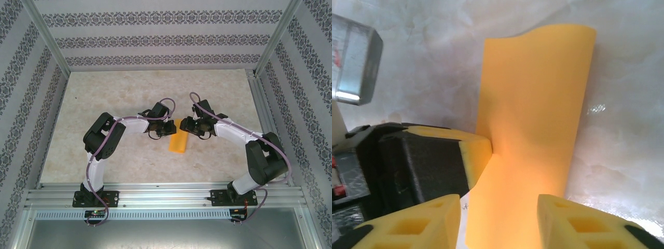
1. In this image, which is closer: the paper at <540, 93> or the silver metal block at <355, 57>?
silver metal block
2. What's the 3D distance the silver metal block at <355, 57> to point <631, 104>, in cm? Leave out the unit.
14.2
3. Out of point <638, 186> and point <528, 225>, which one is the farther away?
point <528, 225>
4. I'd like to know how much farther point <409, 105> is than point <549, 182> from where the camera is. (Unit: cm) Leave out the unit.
6.3
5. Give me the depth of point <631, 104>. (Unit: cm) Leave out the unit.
11.4
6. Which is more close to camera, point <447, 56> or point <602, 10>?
point <602, 10>
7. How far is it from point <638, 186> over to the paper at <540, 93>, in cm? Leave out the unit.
8.1
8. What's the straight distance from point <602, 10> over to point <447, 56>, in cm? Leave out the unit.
11.8
